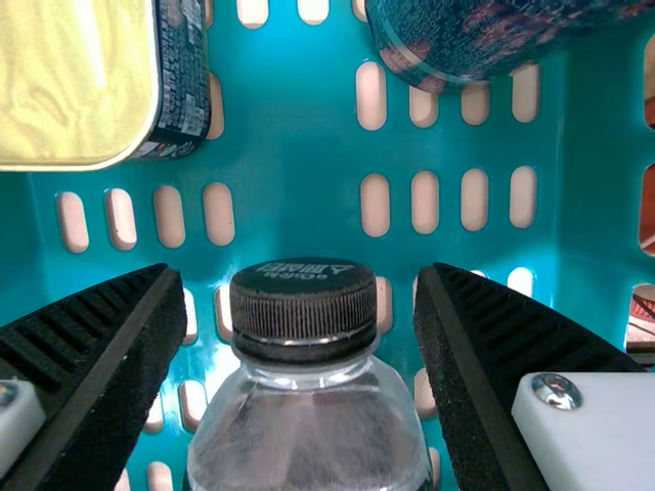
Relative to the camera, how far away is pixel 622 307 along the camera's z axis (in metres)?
0.12

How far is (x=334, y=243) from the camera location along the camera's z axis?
147mm

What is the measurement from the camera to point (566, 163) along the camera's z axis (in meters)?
0.14

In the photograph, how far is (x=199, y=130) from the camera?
12.2 centimetres

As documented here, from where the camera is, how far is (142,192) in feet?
0.46

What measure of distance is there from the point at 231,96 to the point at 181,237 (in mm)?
53

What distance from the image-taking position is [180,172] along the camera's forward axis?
14.0 centimetres

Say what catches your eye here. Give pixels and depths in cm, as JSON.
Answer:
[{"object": "yellow-lidded tin", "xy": [76, 76], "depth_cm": 8.7}, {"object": "bottle", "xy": [304, 306], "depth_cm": 9.1}]

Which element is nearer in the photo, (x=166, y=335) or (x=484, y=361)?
(x=484, y=361)

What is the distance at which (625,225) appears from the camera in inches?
4.66

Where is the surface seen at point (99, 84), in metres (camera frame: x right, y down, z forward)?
(-0.051, -0.034, 0.088)

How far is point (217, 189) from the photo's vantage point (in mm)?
142

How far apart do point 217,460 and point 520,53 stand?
11.6cm

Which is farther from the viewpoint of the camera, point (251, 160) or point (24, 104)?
point (251, 160)

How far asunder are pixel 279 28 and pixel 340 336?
103 mm

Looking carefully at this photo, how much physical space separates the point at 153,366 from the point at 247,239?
5.9 centimetres

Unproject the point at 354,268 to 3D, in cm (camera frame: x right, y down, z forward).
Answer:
(0.7, 0.8, 11.0)
